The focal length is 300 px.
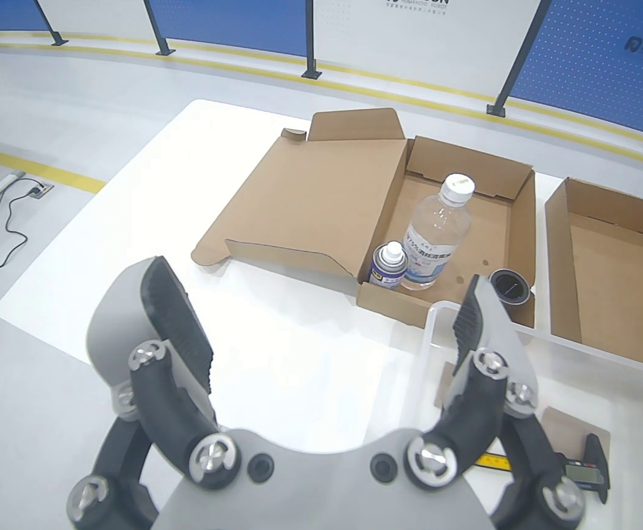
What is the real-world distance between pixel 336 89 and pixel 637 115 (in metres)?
2.110

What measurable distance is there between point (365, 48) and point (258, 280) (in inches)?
93.95

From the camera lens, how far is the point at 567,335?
0.358 metres

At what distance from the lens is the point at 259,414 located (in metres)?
0.350

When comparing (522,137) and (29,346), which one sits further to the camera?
(522,137)

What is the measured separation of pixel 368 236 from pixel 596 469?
37.6cm

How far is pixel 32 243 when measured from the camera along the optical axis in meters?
1.447

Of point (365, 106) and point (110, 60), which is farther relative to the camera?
point (110, 60)

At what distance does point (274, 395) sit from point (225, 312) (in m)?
0.135

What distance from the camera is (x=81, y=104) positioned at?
213.8cm

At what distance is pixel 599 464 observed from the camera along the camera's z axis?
0.305 m

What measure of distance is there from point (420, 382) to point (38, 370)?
1.479m

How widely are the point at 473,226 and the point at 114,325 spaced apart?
1.727ft

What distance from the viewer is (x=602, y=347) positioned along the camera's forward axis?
0.386 meters

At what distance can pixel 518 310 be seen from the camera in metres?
0.368

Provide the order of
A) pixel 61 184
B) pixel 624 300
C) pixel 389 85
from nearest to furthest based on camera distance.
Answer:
1. pixel 624 300
2. pixel 61 184
3. pixel 389 85

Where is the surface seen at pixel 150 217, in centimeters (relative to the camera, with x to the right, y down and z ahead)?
(-30.1, -8.3, 51.0)

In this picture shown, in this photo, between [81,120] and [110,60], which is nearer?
[81,120]

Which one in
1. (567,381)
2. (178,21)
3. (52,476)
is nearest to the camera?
(567,381)

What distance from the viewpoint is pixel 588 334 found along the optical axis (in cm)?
39.7

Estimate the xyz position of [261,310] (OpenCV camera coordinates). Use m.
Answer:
(-0.084, 0.065, 0.419)

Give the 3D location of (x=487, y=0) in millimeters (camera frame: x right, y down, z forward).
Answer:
(1009, -1609, 1645)

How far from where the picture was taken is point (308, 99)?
2.150 m
